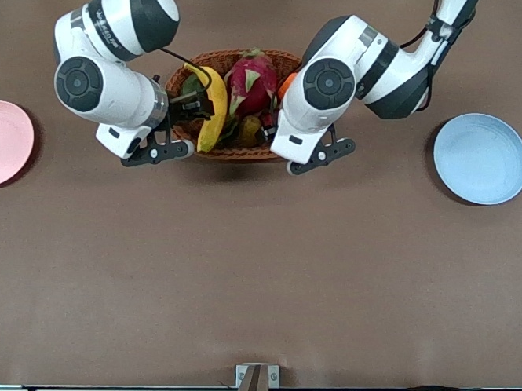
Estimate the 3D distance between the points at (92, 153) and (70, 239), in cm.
18.8
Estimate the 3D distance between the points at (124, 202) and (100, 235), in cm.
8.3
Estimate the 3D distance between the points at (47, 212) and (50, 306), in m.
0.190
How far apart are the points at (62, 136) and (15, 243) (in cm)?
24.5
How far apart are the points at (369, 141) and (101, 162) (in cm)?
58.9
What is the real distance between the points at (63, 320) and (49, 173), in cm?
30.5
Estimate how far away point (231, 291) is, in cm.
101.8
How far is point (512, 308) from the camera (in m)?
0.999
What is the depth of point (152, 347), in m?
0.989
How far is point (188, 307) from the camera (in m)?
1.012
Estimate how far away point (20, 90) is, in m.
1.184
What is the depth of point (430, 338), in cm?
98.2
